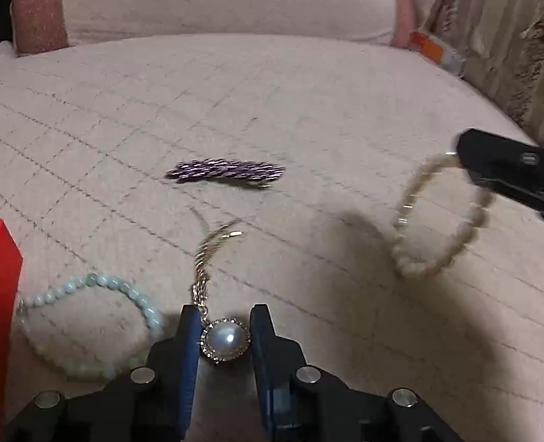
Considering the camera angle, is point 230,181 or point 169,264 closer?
point 169,264

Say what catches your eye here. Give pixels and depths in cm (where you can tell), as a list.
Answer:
- gold chain (226, 338)
- quilted pink bedcover (279, 106): 27.0 cm

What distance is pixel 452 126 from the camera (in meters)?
0.343

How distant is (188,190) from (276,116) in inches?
4.70

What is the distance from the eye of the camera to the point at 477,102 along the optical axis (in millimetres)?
471

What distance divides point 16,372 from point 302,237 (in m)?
0.159

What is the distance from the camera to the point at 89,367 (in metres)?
0.101

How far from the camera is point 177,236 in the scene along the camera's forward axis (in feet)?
0.511

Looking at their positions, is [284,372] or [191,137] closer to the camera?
[284,372]

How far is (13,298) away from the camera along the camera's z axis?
0.105 metres

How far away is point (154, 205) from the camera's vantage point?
0.545ft

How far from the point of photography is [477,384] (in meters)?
0.130

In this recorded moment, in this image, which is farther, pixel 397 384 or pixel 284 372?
pixel 397 384

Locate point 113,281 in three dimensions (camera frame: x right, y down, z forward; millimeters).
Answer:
(-71, 27, 128)

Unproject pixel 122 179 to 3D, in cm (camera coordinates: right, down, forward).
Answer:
(-8.9, -2.6, 17.4)

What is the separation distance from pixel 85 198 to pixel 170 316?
90 millimetres

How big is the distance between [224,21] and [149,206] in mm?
424

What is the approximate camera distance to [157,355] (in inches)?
3.42
